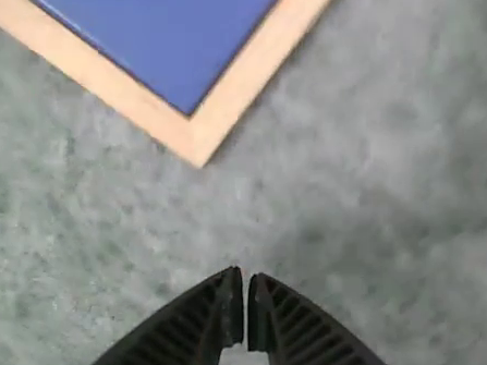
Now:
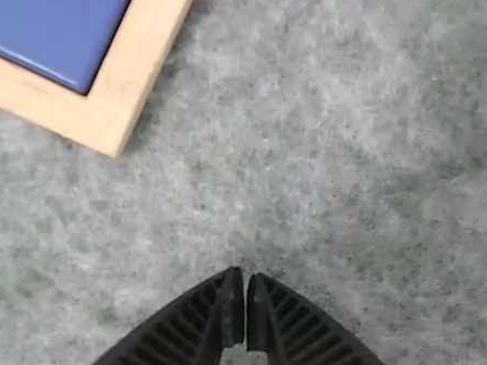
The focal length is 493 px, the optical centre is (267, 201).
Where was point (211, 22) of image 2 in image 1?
[296, 74]
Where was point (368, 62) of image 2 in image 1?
[411, 126]
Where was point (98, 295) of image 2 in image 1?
[159, 272]
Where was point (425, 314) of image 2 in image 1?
[414, 337]
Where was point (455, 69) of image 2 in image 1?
[480, 145]
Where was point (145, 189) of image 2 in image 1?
[215, 195]
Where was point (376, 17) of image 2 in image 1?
[425, 92]
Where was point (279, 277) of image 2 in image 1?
[305, 285]
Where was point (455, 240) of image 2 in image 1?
[451, 282]
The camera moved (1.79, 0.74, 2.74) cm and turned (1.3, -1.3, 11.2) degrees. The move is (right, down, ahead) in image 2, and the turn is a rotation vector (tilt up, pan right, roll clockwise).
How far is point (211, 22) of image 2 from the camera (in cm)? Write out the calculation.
In image 1: (296, 74)
Lens distortion: small
With the camera's turn undone = (296, 74) rotated by (-1.3, 1.3, -11.2) degrees = (283, 81)
Disparity in x = 283 - 211 = 72 px
Pixels from centre = 283 - 267 = 16 px
Depth = (focal length * move right - pixels from centre * move ahead) / disparity = (493 * 1.79 - 16 * 2.74) / 72 = (882.47 - 43.84) / 72 = 838.63 / 72 = 11.6 cm
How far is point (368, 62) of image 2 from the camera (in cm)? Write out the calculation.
In image 1: (411, 126)
Lens distortion: small
With the camera's turn undone = (411, 126) rotated by (-1.3, 1.3, -11.2) degrees = (406, 109)
Disparity in y = 109 - 62 = 47 px
Pixels from centre = 109 - 201 = -92 px
Depth = (focal length * move down - pixels from centre * move ahead) / disparity = (493 * 0.74 - (-92) * 2.74) / 47 = (364.82 - (-252.08)) / 47 = 616.9 / 47 = 13.1 cm
